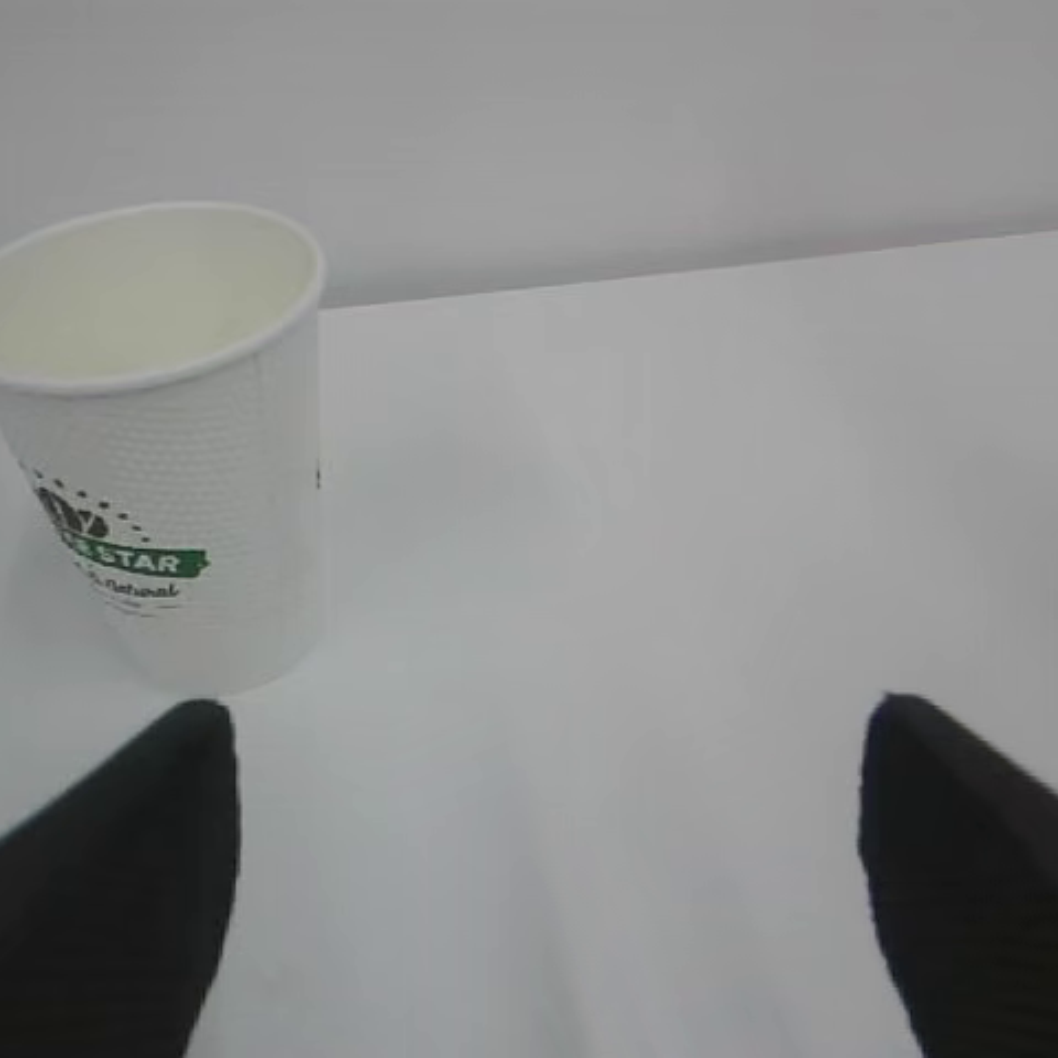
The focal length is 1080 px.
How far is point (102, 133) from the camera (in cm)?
43.1
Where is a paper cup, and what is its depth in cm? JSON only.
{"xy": [166, 441], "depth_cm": 24.0}
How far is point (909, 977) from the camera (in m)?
0.103
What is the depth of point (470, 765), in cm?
28.5
